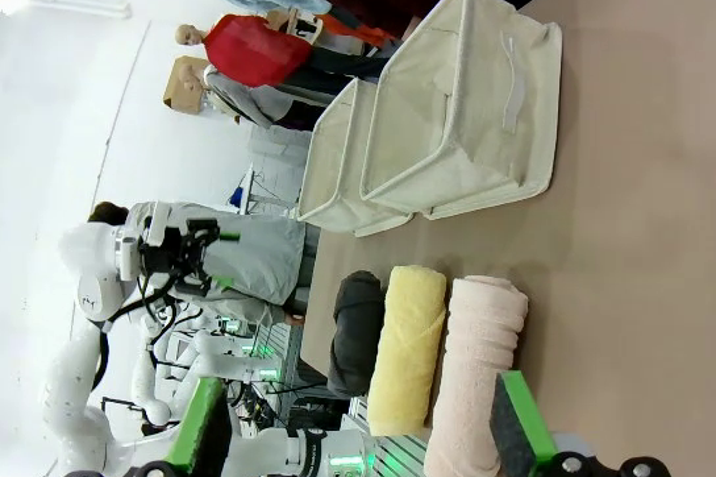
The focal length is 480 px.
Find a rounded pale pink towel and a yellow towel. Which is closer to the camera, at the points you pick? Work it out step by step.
Rounded pale pink towel: at (487, 305), depth ≈ 44.9 cm
Yellow towel: at (408, 351), depth ≈ 58.8 cm
Depths: 44.9 < 58.8
Answer: rounded pale pink towel
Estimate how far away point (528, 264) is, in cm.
49.0
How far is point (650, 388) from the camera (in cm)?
31.9
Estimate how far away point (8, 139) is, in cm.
385.4
